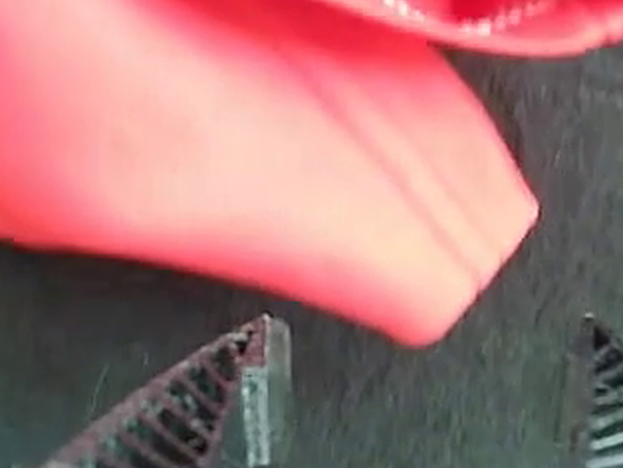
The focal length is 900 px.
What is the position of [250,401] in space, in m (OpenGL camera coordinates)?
(-0.008, -0.022, -0.120)

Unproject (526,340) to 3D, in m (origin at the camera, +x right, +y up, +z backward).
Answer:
(0.043, -0.021, -0.180)

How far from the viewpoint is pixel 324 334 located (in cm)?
18.0

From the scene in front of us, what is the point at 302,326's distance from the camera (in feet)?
0.59

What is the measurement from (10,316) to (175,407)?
8.0cm

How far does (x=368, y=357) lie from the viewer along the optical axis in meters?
0.18

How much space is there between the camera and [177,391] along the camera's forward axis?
113mm

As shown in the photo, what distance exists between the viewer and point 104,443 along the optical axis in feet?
0.34

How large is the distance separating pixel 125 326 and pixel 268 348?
2.38 inches

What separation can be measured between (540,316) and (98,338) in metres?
0.09

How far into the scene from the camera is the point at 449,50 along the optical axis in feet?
0.56

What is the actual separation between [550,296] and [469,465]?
0.04 metres

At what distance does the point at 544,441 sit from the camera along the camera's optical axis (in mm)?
183

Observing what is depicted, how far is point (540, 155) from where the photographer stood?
17.5 centimetres

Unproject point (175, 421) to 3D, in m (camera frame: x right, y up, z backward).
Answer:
(-0.016, -0.022, -0.109)

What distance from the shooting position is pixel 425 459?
0.601 feet

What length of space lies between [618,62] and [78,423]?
5.01 inches

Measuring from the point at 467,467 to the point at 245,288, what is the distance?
0.06 m
